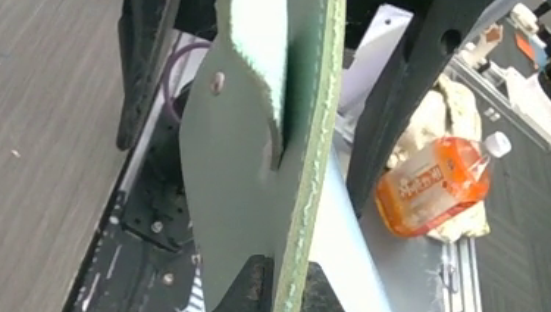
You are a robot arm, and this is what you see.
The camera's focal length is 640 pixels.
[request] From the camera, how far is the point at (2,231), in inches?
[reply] 21
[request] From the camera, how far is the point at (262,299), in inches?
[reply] 4
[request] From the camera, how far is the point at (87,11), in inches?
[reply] 30
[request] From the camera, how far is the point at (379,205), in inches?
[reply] 37
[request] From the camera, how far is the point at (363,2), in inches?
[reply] 11
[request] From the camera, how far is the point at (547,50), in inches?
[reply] 56
